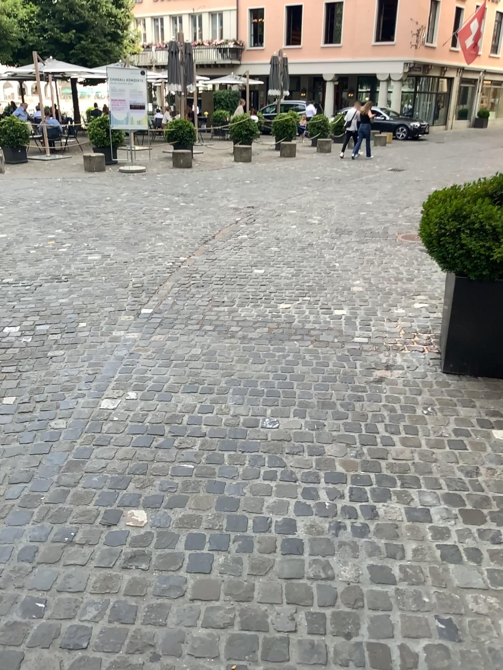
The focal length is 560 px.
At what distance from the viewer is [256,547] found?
2018mm

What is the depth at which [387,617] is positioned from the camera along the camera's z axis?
1724 mm

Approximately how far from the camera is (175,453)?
2.61 metres

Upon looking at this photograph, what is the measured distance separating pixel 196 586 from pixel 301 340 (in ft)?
7.44

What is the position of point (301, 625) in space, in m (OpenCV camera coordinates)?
(0.16, 0.91, 1.70)

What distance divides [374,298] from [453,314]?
150 centimetres

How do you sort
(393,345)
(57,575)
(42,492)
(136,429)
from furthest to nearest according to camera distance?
(393,345) > (136,429) > (42,492) > (57,575)

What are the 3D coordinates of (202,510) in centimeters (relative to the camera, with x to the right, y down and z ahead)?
(-19, 73, 222)

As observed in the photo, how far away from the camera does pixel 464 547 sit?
200 centimetres

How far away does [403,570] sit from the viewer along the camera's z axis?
6.24 feet

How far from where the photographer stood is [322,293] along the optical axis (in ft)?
15.9

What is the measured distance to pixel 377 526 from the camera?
2119mm

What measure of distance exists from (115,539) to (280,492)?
69 centimetres

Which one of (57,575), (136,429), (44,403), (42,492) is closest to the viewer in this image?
(57,575)

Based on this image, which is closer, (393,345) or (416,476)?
(416,476)

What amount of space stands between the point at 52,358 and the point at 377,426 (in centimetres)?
214

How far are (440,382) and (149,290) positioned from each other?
2725 millimetres

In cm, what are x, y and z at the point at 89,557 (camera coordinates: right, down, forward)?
(-57, 81, 197)

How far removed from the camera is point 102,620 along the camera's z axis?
1715 mm

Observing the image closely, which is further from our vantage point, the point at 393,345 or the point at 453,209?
the point at 393,345

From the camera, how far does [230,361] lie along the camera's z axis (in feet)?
11.8

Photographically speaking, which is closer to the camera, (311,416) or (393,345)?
(311,416)

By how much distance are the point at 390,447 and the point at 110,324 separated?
2427 mm
